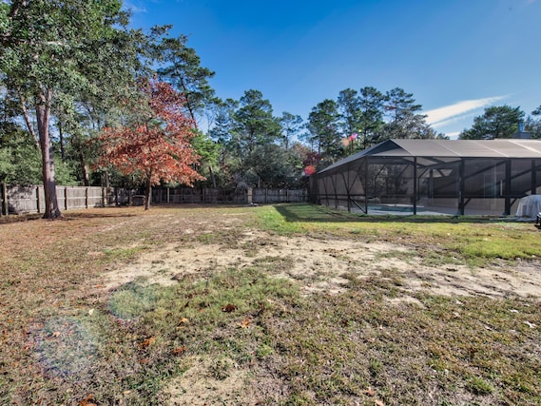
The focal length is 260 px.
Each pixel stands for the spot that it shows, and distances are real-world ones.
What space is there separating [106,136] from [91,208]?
611cm

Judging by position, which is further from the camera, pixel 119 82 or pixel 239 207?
pixel 239 207

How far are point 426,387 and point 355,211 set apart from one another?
10.8 meters

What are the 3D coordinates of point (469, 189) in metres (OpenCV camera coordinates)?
(8.91, -0.60, 11.80)

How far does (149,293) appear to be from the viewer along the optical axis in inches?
108

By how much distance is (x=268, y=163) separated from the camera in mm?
23784

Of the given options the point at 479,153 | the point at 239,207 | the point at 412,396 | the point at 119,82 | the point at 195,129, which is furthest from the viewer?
the point at 195,129

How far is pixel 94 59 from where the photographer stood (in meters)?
7.58

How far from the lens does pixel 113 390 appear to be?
1.40 m

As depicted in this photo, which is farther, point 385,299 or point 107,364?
point 385,299

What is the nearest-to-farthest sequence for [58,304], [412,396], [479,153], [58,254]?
[412,396]
[58,304]
[58,254]
[479,153]

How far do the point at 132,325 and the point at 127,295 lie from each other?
0.72m

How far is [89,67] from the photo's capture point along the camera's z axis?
7.74 meters

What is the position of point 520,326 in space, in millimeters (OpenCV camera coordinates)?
(1980, 980, 2093)

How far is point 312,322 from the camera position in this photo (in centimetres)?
213

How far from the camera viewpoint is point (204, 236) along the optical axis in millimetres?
6037

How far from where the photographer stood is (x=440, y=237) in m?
5.82

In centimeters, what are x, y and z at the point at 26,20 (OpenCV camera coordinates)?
(-551, -412, 567)

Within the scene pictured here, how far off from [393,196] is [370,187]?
1619 mm

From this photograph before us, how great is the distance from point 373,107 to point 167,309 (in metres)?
32.2

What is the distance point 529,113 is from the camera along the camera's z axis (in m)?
33.1

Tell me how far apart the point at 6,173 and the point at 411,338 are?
1986 cm

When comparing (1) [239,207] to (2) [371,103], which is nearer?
(1) [239,207]
